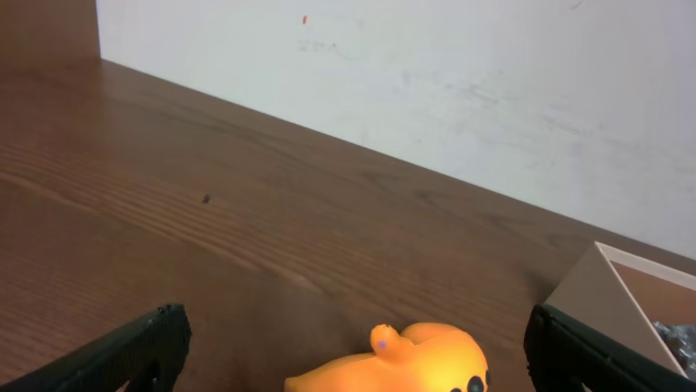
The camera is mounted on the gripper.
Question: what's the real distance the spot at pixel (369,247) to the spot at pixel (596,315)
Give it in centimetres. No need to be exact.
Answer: 21 cm

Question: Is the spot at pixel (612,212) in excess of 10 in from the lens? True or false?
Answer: true

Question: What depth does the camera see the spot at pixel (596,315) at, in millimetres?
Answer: 289 mm

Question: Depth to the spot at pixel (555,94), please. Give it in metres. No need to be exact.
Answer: 0.52 m

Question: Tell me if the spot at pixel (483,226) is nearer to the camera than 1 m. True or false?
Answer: true

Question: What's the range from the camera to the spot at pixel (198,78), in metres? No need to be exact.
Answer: 0.62 m

